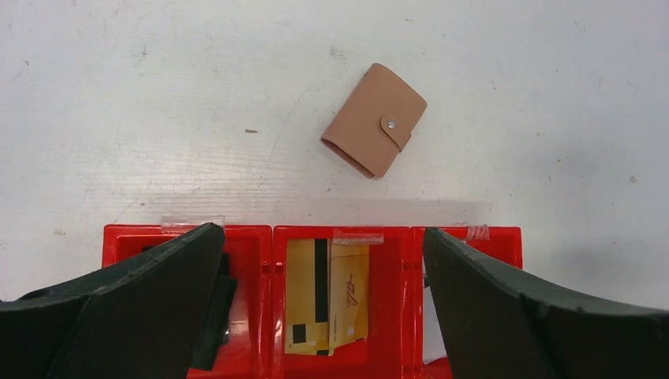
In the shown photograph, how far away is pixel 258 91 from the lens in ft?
1.164

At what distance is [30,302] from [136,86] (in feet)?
1.037

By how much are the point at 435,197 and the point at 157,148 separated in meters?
0.301

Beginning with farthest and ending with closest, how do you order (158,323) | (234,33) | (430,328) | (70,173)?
(430,328) → (234,33) → (70,173) → (158,323)

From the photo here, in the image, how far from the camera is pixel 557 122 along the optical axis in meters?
0.452

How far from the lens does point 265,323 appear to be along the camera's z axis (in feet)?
0.895

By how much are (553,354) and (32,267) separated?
385mm

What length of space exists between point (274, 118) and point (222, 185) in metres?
0.088

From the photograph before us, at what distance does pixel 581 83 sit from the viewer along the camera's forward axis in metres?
0.466

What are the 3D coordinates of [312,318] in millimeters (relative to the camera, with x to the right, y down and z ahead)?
(-20, 121, 332)

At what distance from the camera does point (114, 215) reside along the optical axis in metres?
0.314

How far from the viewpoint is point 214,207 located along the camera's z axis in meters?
0.337

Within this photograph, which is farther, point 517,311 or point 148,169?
point 148,169

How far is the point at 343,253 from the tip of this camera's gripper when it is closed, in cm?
20.3

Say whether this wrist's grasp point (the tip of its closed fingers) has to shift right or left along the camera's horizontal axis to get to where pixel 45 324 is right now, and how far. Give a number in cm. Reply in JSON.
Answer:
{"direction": "left", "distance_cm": 4.6}

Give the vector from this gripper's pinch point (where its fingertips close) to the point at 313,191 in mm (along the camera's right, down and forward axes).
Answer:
(-15, -19, 214)

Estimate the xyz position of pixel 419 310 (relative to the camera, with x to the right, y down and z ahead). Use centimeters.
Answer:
(7.6, 10.2, 29.8)

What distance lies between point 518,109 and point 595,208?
176 millimetres

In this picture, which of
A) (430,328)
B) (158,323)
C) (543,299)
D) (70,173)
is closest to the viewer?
(543,299)

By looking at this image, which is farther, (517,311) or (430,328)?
(430,328)

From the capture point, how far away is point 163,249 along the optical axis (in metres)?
0.110

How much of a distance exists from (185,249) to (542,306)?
102mm

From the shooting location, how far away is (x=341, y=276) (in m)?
0.343

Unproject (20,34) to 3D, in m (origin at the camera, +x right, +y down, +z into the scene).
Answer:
(-0.281, -0.143, 0.304)

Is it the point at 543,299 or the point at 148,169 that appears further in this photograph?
the point at 148,169

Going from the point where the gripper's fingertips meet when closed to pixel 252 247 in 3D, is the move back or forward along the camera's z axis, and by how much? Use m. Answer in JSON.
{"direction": "forward", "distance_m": 0.192}

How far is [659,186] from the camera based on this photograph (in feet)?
1.614
